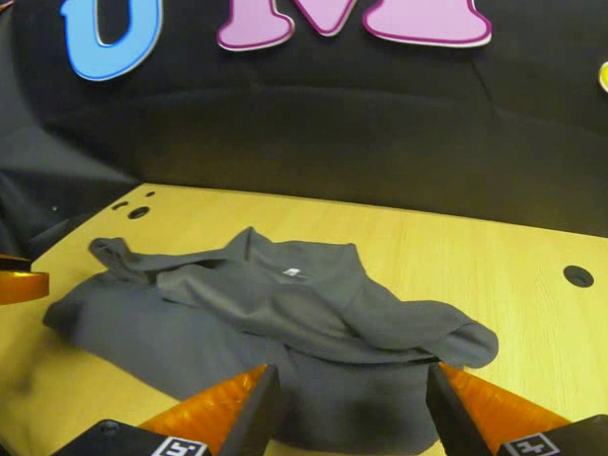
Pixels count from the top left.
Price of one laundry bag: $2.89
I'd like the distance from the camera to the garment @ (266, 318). 31.8cm.
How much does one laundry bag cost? $2.89
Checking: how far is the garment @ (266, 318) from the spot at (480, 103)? 39.0cm.
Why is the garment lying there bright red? The garment isn't bright red; it is dark grey.
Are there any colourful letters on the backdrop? Yes, there are.
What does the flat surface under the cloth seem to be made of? It seems to be made of light-coloured wood.
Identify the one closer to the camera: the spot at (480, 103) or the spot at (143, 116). The spot at (480, 103).
